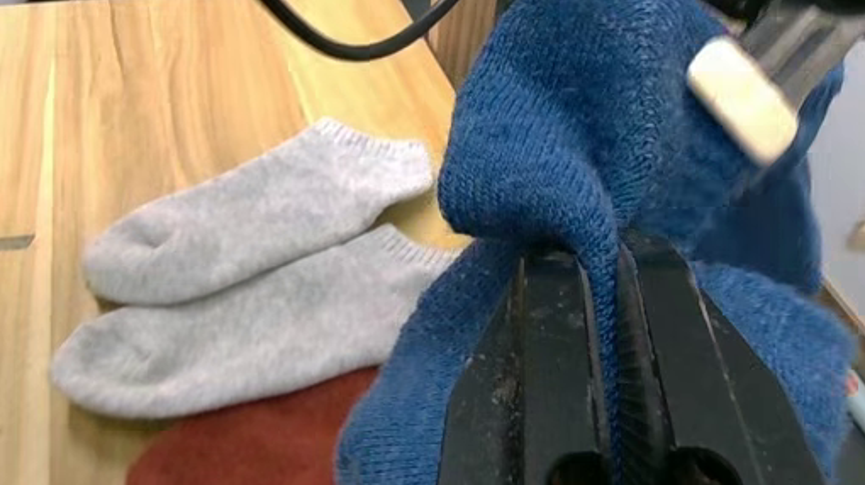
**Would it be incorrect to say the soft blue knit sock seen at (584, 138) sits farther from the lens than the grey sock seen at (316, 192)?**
yes

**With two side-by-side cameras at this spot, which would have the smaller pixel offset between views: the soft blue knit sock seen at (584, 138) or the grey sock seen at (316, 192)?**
the grey sock

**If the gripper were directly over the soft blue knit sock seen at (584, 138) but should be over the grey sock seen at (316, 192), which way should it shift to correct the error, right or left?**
left

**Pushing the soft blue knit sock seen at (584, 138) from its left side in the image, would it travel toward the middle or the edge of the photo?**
the edge

